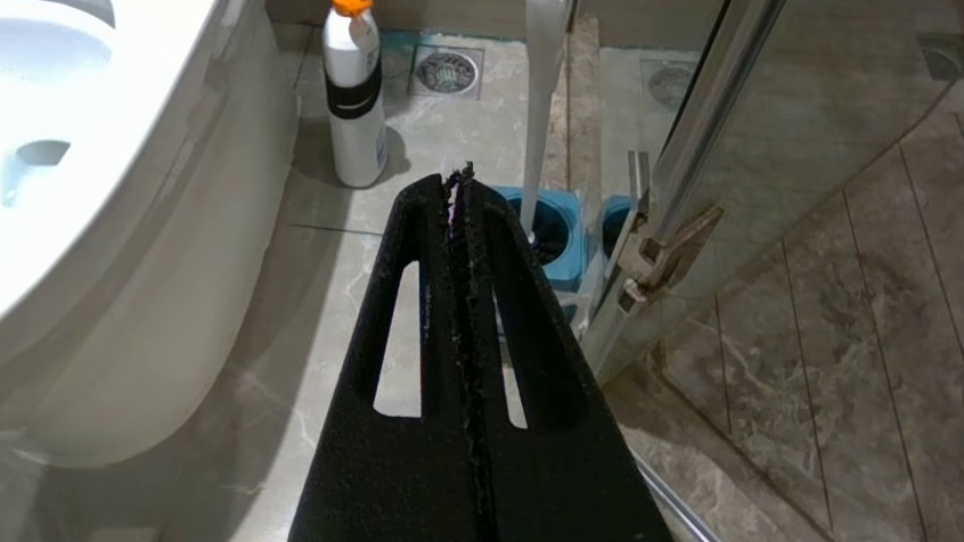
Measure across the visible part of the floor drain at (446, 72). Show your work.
Physical span ~ 8.5 cm
Opposite edges: (416, 72), (476, 72)
Span in the image = 476 - 416 = 60 px
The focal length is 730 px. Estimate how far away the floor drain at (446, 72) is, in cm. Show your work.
Distance from the camera = focal length * physical span / span in the image = 730 * 8.5 / 60 = 103.4 cm
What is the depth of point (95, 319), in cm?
49.1
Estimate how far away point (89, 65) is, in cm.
62.4
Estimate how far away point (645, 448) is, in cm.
68.2
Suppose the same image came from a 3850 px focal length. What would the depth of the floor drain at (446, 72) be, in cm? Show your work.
Distance from the camera = focal length * physical span / span in the image = 3850 * 8.5 / 60 = 545.4 cm
